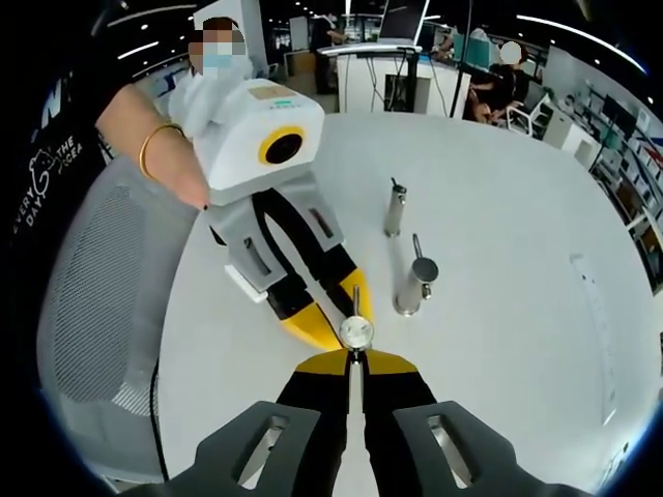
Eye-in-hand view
Estimate how far from the lens the spot at (x=408, y=332) is. (in millimetres) 181 millimeters
hey which is further back, the spot at (x=348, y=338) or the spot at (x=343, y=136) the spot at (x=343, y=136)
Which object, the spot at (x=313, y=324) or the spot at (x=203, y=115), has more distance to the camera? the spot at (x=313, y=324)
Depth reading at the spot at (x=478, y=271) (millimetres)? 211 millimeters
